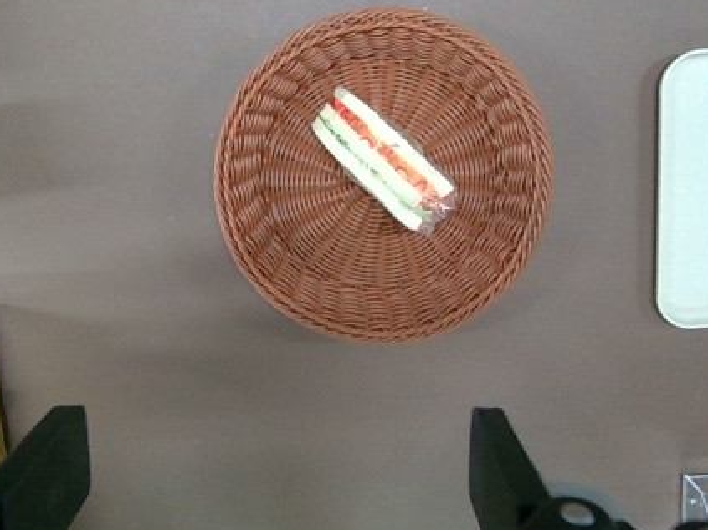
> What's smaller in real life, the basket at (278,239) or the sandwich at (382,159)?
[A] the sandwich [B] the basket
A
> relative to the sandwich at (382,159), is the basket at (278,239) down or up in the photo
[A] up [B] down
B
